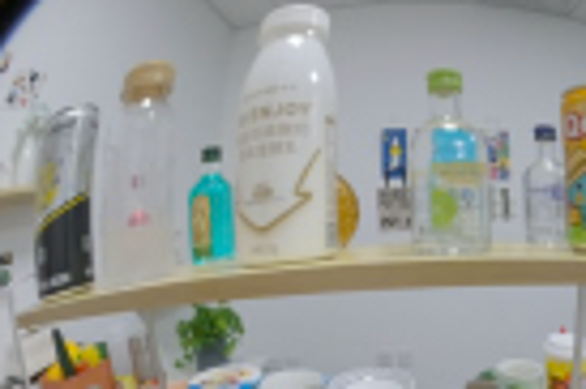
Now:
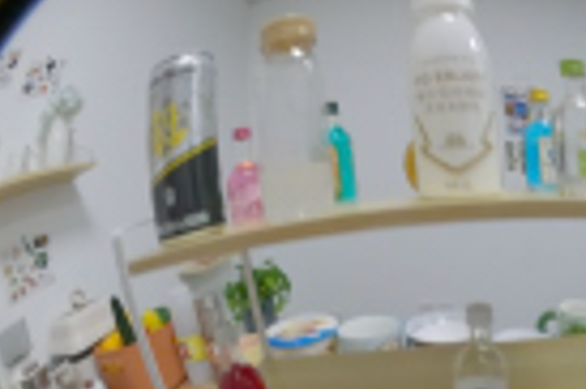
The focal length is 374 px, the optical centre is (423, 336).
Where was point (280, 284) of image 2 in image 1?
[233, 326]
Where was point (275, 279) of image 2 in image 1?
[229, 321]
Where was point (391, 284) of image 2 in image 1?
[349, 330]
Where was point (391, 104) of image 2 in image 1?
[358, 146]
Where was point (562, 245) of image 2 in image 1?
[526, 295]
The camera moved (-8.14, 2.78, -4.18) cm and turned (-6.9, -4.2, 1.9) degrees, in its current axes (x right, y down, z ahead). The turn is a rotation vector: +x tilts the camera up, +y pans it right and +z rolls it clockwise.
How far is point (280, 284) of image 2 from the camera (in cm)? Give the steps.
Match in image 1: (233, 326)
Lens distortion: too large to triangulate
Depth ≈ 144.7 cm
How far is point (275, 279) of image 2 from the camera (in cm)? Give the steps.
Match in image 1: (229, 321)
Lens distortion: too large to triangulate
Depth ≈ 140.8 cm
